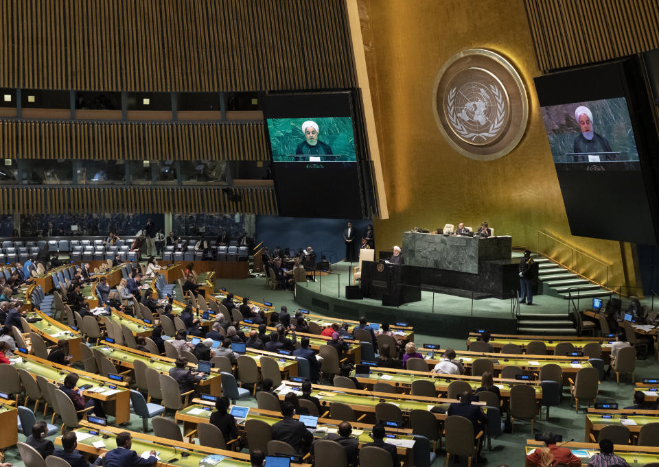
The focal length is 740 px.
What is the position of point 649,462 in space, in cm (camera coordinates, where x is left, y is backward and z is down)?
(-333, -777, 239)

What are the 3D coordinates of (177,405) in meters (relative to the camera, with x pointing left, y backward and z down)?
(2.13, -10.44, 2.42)

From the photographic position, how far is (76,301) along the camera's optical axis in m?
17.2

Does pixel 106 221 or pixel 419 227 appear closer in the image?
pixel 419 227

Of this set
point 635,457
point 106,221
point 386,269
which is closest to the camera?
point 635,457

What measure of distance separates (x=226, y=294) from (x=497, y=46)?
1014 cm

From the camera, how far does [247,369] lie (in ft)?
39.5

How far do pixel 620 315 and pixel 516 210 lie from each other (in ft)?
18.4

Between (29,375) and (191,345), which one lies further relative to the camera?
(191,345)

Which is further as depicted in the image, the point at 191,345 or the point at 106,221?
the point at 106,221

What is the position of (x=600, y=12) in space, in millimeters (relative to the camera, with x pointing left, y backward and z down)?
(-5963, -16391, -4882)

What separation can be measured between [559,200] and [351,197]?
6419 millimetres

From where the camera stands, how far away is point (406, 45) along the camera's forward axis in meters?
23.0

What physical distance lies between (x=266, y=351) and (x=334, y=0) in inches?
564

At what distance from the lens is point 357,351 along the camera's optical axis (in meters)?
13.6

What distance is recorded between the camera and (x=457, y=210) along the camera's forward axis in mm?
22781

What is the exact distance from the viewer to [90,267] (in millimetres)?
25828

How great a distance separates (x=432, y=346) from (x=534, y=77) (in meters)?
8.74

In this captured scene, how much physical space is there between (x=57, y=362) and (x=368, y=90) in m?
14.9

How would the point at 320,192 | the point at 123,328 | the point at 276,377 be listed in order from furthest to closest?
the point at 320,192 → the point at 123,328 → the point at 276,377

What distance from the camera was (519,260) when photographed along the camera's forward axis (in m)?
19.8

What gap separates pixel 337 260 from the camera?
29172 mm

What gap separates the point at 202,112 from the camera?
26.8 m
